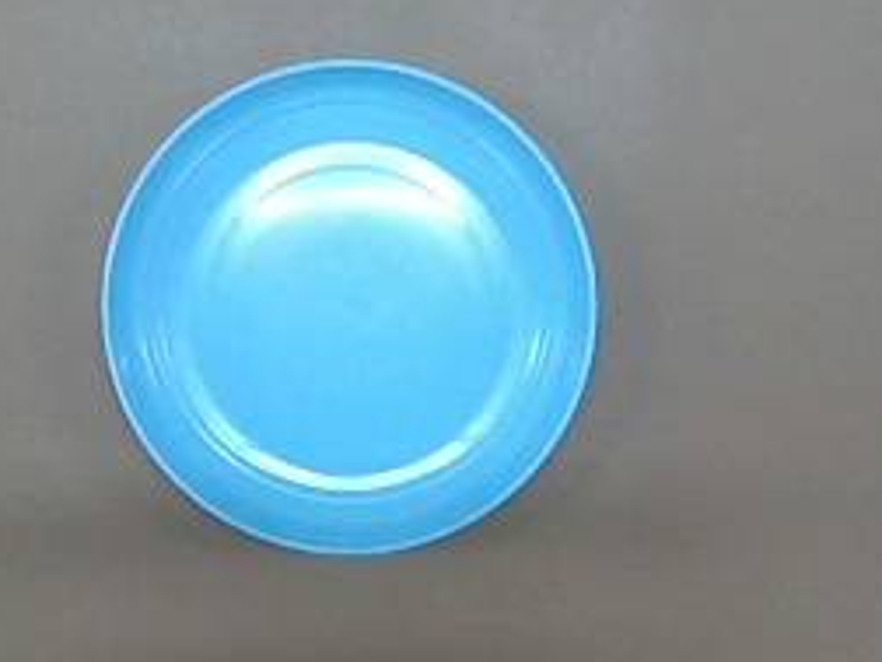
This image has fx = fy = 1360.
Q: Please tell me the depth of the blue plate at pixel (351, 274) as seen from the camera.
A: It's 0.558 meters away.
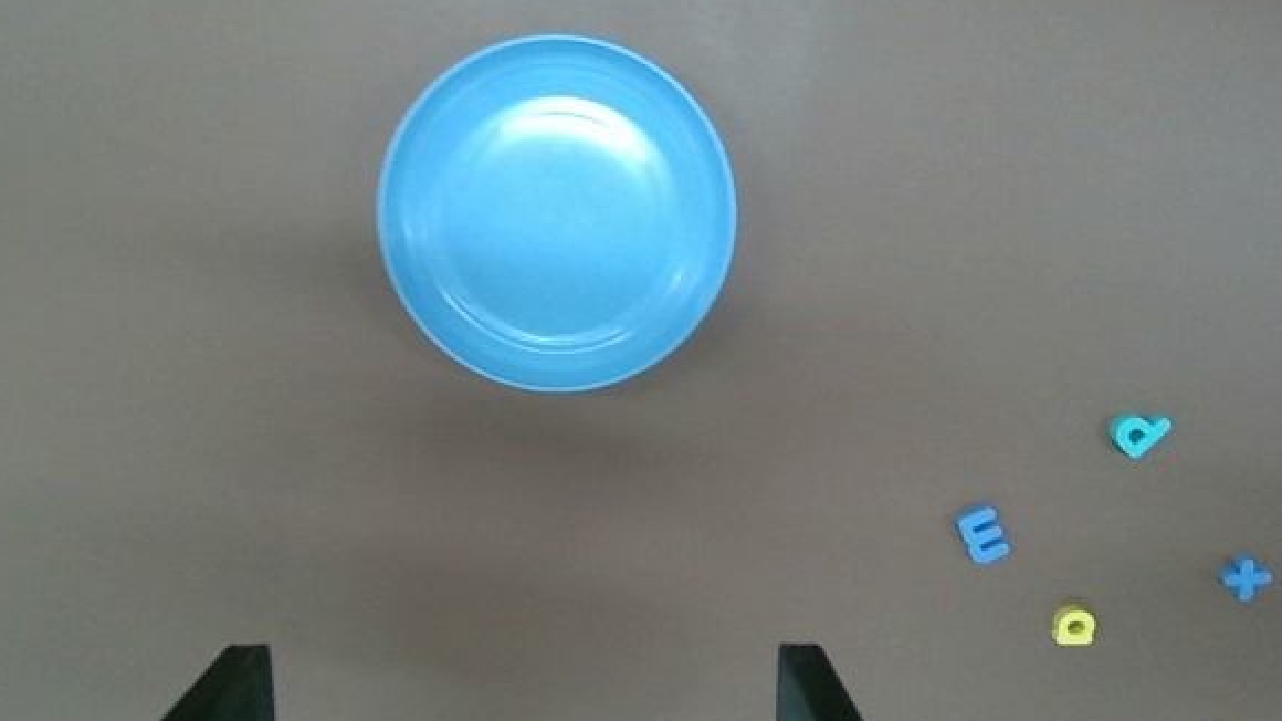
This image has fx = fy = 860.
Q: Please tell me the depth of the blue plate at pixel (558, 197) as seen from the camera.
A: It's 0.489 meters away.
